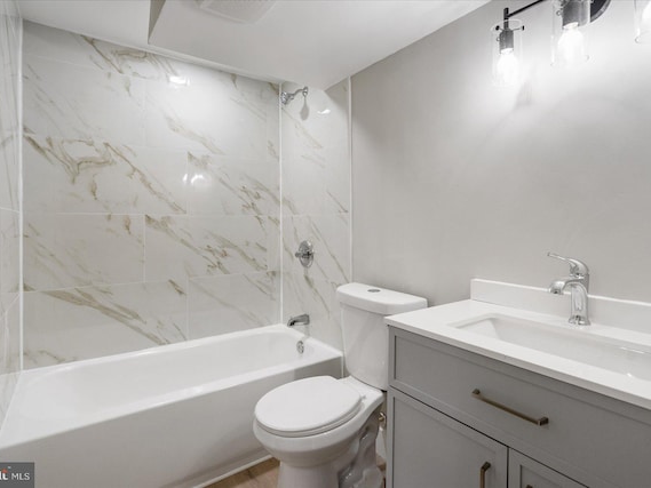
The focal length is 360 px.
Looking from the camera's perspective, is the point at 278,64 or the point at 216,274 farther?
the point at 216,274

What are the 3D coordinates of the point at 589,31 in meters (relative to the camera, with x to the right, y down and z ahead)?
(0.84, -0.68, 1.14)

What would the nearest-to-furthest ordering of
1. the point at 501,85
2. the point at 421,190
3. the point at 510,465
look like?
1. the point at 510,465
2. the point at 501,85
3. the point at 421,190

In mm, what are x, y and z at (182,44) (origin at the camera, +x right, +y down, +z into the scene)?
(-669, -936, 1653)

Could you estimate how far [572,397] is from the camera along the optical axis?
78cm

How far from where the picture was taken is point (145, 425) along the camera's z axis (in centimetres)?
156

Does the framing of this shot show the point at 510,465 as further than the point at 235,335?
No

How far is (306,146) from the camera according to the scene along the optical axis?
2.48 m

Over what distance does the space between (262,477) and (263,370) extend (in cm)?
52

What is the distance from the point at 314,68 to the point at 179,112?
3.26 ft

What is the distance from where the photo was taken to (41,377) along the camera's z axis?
6.12 ft

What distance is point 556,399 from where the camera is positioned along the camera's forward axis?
809mm

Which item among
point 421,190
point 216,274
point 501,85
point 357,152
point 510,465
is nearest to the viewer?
point 510,465

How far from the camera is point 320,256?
2.36 metres

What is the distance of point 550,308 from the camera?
4.04ft

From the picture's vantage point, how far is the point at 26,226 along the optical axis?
189 centimetres

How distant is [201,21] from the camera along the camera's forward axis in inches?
57.4

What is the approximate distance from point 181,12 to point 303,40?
0.53 meters

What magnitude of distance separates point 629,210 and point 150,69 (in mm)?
2528

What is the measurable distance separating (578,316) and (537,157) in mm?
559

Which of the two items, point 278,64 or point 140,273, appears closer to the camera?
point 278,64

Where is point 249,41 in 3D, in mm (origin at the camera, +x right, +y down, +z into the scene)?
(-352, -942, 1649)

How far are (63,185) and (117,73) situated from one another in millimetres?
744
